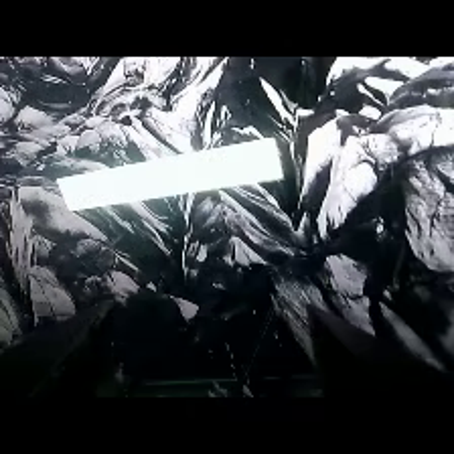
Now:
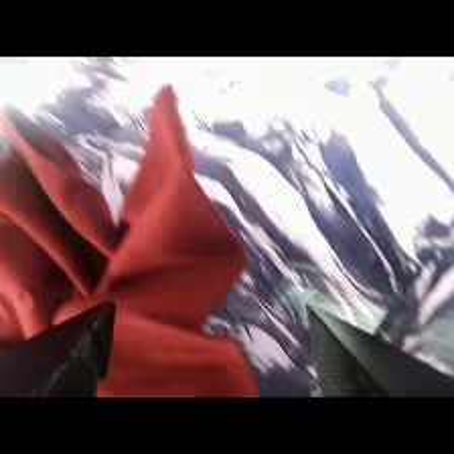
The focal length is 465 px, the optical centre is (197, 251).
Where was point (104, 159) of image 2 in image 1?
[11, 188]
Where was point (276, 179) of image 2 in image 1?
[108, 169]
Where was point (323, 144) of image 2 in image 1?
[124, 145]
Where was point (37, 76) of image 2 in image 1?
out of view
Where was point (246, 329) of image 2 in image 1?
[110, 277]
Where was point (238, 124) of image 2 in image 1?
[85, 145]
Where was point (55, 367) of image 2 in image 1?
on the gripper
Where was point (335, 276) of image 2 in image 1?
[146, 215]
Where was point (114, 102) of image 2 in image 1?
[17, 150]
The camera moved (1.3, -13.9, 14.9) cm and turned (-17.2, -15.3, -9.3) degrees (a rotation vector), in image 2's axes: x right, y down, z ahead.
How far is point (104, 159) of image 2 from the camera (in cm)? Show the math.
In image 1: (11, 188)
Lens distortion: small
Corrected for the turn = (11, 188) rotated by (17.2, 15.3, 9.3) degrees = (158, 23)
Shift in y = 23 - 159 = -136 px
Pixels from centre = 23 - 251 = -228 px
Depth = (focal length × move down - pixels from centre × move ahead) / shift = (465 × (-13.9) - (-228) × 14.9) / (-136) = (-6463.5 - (-3397.2)) / (-136) = -3066.3 / (-136) = 22.5 cm
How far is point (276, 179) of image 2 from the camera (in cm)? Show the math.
In image 1: (108, 169)
Lens distortion: small
Corrected for the turn = (108, 169) rotated by (17.2, 15.3, 9.3) degrees = (259, 9)
Shift in y = 9 - 179 = -170 px
Pixels from centre = 9 - 251 = -242 px
Depth = (focal length × move down - pixels from centre × move ahead) / shift = (465 × (-13.9) - (-242) × 14.9) / (-170) = (-6463.5 - (-3605.8)) / (-170) = -2857.7 / (-170) = 16.8 cm
